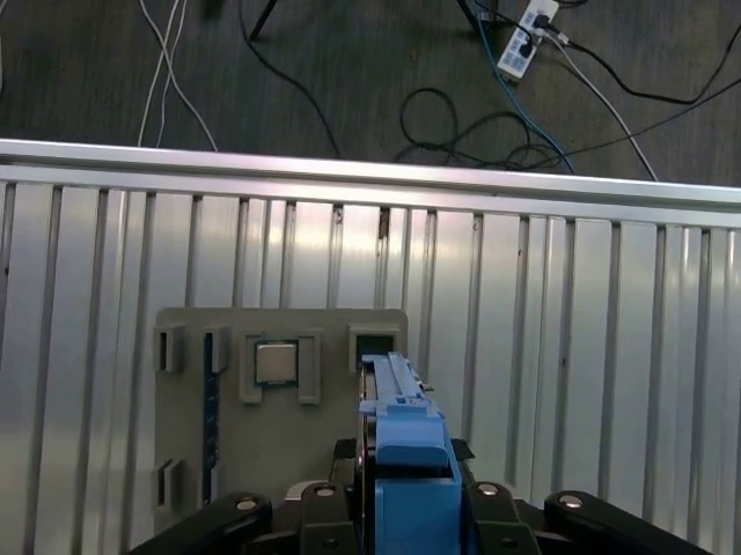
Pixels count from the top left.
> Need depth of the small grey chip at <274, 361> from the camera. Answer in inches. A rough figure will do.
Approximately 14 inches.
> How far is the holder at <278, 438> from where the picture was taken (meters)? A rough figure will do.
Around 0.37 meters.
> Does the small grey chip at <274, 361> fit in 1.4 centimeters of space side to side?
no
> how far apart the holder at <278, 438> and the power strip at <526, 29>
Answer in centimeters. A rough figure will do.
My estimate is 126 centimeters.
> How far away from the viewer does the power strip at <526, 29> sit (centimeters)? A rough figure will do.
The power strip at <526, 29> sits about 121 centimeters away.
